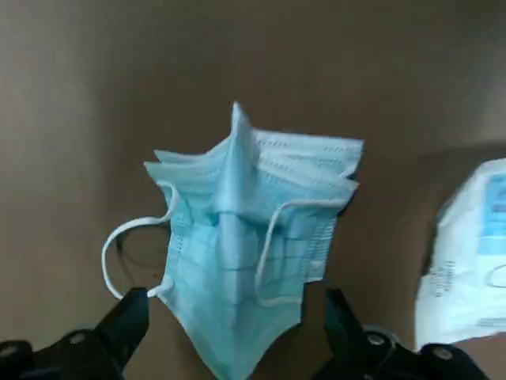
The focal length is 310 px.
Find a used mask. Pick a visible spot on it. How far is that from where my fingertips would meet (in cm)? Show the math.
Where the fingertips would meet: at (238, 294), depth ~ 15.6 cm
Used mask: at (255, 202), depth ~ 15.1 cm
Forward = object depth - fingertip depth = 15.1 - 15.6 = -0.5 cm
Right of the fingertips ~ 0.9 cm
Down from the fingertips ~ -4.7 cm
Total distance = sqrt(forward**2 + right**2 + down**2) = sqrt((-0.5)**2 + 0.9**2 + (-4.7)**2) = 4.8 cm
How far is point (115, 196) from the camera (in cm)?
15.9
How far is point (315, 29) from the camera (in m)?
0.133
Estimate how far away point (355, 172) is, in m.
0.160
